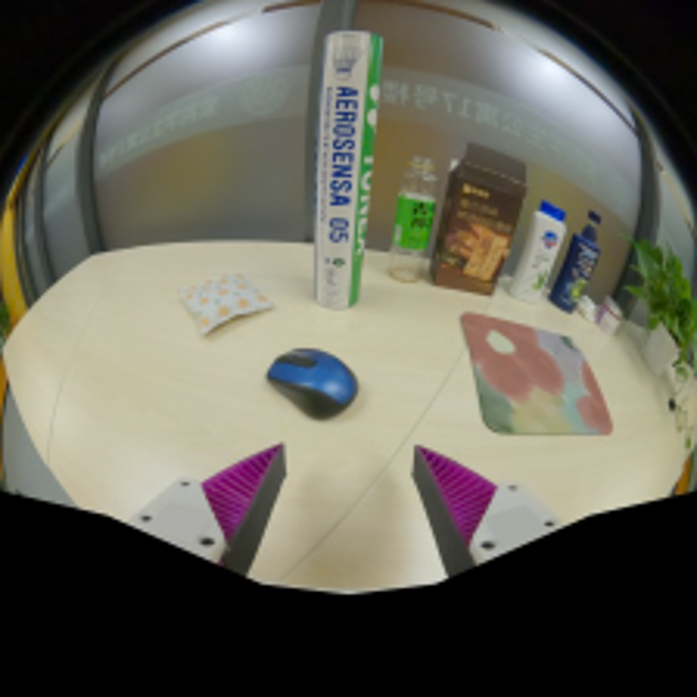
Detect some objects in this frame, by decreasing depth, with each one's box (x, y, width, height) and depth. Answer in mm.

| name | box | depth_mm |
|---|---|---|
| white bottle | [510, 199, 56, 103] | 410 |
| clear plastic bottle | [389, 156, 47, 127] | 334 |
| small white packet | [177, 274, 97, 62] | 328 |
| brown cardboard box | [429, 143, 97, 153] | 315 |
| floral mouse pad | [461, 311, 152, 125] | 292 |
| blue computer mouse | [268, 348, 90, 72] | 240 |

